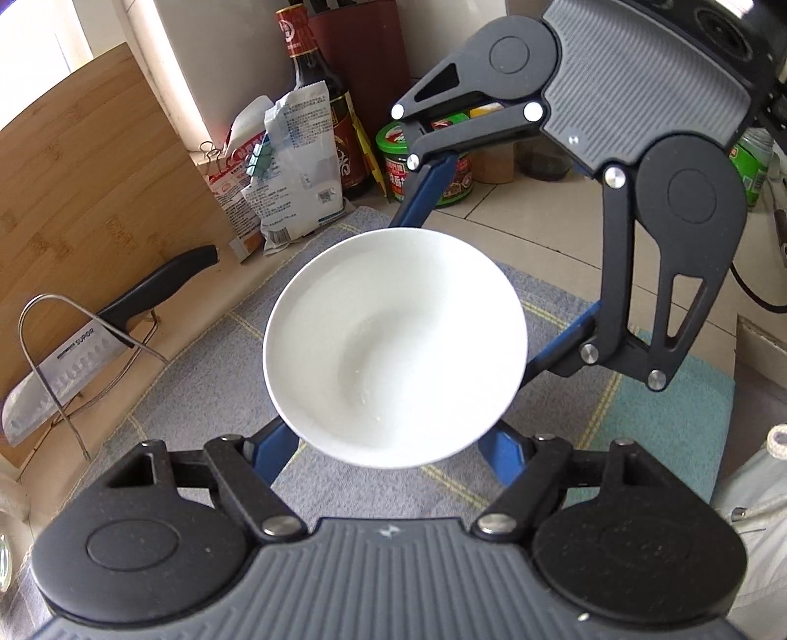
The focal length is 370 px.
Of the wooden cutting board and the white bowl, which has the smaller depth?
The white bowl

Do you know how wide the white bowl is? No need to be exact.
About 11 cm

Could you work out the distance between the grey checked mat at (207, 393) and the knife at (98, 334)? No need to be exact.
About 12 cm

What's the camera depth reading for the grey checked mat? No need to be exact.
About 29 cm

